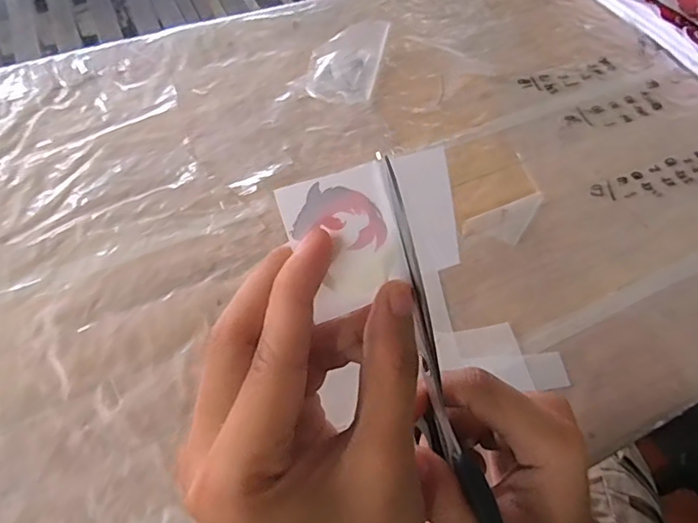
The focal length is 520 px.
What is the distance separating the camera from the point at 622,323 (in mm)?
368

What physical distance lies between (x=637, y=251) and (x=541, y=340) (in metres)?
0.121

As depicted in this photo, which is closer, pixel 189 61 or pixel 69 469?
pixel 69 469

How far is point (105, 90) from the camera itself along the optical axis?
521 mm

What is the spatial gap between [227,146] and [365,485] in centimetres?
37.3

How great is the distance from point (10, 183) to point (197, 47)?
0.226 metres

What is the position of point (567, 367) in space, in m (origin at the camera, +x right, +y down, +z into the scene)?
(0.154, 0.074, 0.356)

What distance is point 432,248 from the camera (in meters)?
0.193

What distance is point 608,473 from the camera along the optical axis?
0.582 m

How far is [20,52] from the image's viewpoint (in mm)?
1957

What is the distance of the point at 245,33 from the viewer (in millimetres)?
574

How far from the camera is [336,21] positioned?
0.596 m

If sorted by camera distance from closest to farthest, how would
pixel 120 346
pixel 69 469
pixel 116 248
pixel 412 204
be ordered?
pixel 412 204 → pixel 69 469 → pixel 120 346 → pixel 116 248

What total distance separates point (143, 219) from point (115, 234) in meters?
0.024

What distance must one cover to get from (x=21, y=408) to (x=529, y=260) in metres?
0.369

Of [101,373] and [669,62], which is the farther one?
[669,62]

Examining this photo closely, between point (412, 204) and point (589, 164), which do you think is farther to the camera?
point (589, 164)

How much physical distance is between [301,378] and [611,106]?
47.3 centimetres

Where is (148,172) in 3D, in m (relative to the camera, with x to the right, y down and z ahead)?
(-0.169, -0.077, 0.458)

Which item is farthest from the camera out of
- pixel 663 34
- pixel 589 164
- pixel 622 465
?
pixel 622 465

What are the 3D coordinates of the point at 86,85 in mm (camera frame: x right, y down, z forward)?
(-251, -171, 522)

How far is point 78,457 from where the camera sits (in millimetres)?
337

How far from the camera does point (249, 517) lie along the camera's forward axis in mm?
157
